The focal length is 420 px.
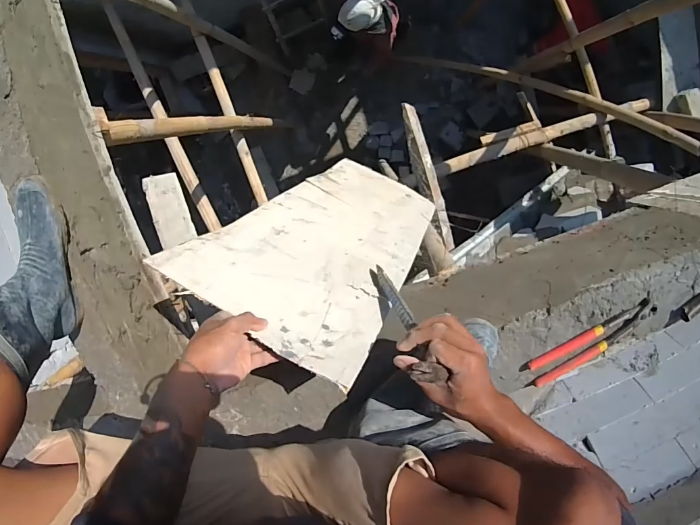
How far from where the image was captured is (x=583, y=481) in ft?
0.718

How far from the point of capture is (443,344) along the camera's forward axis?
15.43 inches

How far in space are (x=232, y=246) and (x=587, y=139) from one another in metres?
1.862

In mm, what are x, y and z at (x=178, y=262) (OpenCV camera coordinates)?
(-220, 1, 505)

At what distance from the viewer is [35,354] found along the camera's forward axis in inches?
16.21

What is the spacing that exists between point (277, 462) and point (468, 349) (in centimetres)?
25.3

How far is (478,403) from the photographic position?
38.9 centimetres

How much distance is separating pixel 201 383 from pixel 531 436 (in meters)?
0.341

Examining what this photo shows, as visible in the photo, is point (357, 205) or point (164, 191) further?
point (357, 205)

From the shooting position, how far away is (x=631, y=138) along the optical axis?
159.1cm

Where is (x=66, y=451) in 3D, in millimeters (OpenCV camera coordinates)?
(-297, 207, 335)

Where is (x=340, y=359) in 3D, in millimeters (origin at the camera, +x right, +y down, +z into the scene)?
(-10, 108, 452)

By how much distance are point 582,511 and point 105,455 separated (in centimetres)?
42.3

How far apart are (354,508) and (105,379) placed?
524 mm

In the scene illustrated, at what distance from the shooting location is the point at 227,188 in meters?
3.424

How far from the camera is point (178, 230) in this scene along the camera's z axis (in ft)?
2.740

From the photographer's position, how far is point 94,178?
650 mm

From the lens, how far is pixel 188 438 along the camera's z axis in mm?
346

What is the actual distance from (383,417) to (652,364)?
142.6cm
